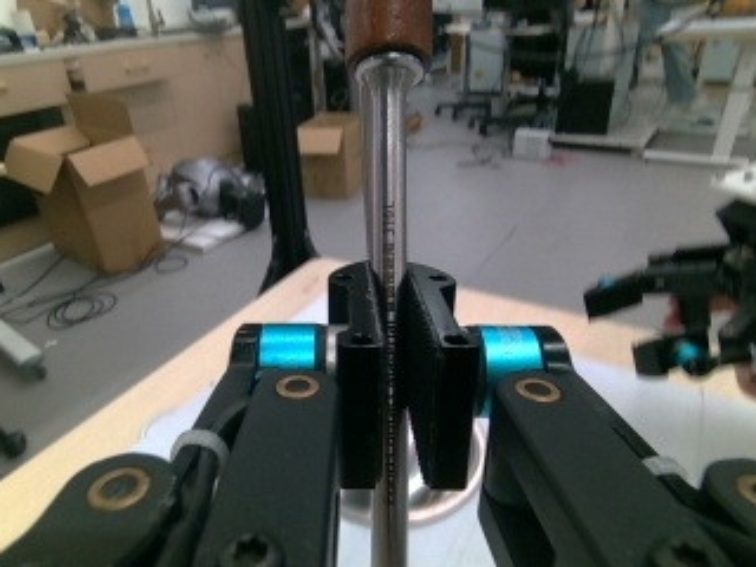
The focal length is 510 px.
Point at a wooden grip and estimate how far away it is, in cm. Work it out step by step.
Location: (386, 29)
Endpoints: (346, 36), (431, 36)
Size in pixels = 431 - 346 = 85 px
Physical size: about 1.6 cm
Distance = focal length * physical size / size in pixels = 510 * 1.6 / 85 = 9.6 cm
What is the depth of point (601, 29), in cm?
321.6
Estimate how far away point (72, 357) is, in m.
1.637
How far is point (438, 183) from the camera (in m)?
2.940
